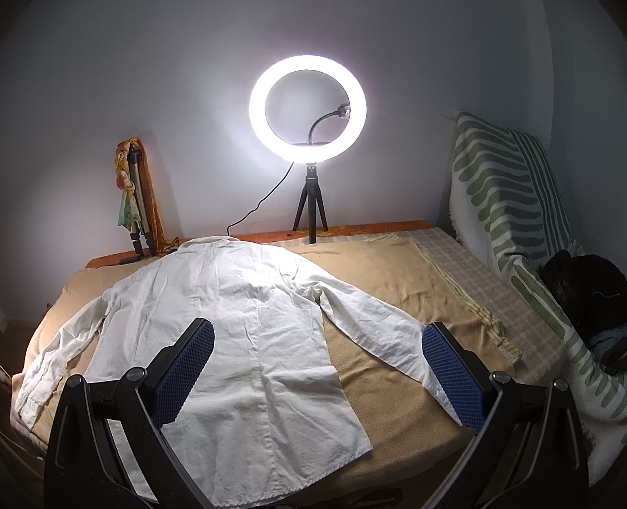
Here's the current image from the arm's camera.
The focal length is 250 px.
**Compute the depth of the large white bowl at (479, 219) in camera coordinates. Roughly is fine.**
No large white bowl in view, so I can't say.

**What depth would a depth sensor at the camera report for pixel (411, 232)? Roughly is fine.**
Approximately 709 millimeters

